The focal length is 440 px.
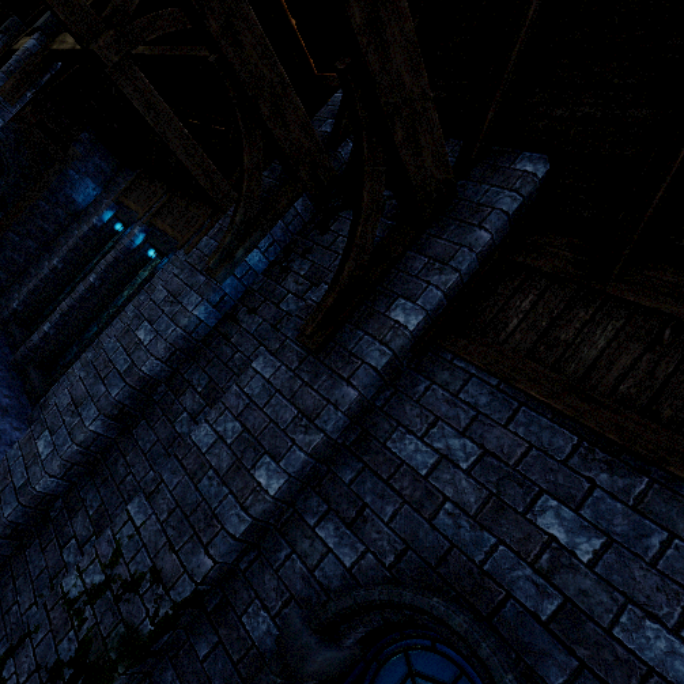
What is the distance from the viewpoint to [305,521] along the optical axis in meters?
2.95

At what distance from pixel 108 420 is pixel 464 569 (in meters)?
3.47

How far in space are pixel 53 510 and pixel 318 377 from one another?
3.14 metres

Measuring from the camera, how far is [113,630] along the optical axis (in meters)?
2.80

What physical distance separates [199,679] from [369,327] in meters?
2.62

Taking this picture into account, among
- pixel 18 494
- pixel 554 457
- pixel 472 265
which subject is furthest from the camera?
pixel 18 494

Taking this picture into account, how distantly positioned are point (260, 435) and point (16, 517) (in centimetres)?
279

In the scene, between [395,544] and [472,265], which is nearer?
[395,544]

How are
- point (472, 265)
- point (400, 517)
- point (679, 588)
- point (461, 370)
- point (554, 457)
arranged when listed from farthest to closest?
point (472, 265), point (461, 370), point (400, 517), point (554, 457), point (679, 588)

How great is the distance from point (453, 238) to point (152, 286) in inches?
378

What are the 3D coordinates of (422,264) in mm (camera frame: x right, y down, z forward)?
(596, -569, 3321)

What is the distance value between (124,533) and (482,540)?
259 centimetres

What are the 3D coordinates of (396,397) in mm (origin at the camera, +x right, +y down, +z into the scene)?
(392, 413, 3157)

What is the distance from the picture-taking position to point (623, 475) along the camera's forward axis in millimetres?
2356

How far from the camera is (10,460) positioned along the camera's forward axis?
14.1ft

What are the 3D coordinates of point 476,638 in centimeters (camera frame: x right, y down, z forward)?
(64, 140, 201)

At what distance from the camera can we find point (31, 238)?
49.9ft

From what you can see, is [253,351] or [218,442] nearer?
[218,442]

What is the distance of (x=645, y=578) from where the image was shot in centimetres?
210

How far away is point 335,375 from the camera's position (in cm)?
312

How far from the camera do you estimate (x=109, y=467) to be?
13.3 ft

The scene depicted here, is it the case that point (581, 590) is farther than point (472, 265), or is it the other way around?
point (472, 265)

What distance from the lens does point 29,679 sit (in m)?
2.87
